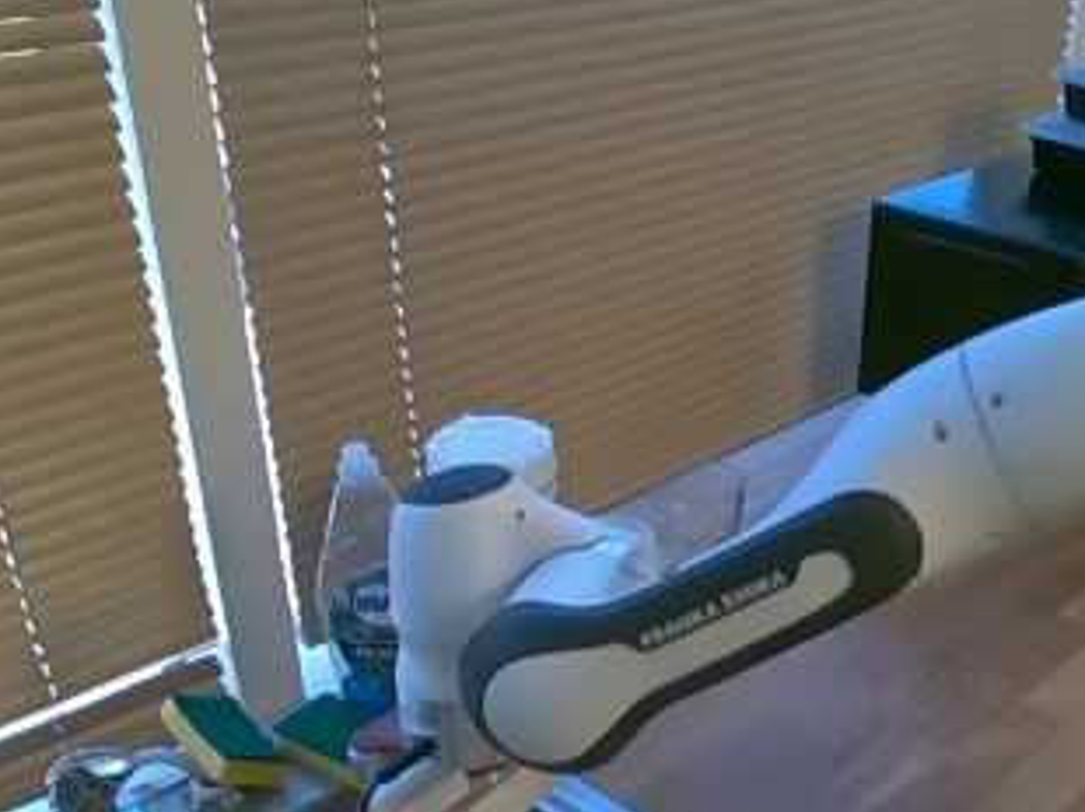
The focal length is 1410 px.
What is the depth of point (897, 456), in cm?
71.8
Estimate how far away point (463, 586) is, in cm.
82.9
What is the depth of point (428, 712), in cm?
86.8
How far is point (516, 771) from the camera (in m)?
0.951
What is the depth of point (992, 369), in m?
0.711
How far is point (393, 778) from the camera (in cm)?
85.5
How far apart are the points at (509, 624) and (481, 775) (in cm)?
17.6
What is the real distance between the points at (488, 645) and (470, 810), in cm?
19.1
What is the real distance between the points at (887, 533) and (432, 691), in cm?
30.7
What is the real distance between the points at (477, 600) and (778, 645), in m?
0.198
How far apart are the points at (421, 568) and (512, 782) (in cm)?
19.3
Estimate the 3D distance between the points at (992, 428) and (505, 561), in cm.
29.3
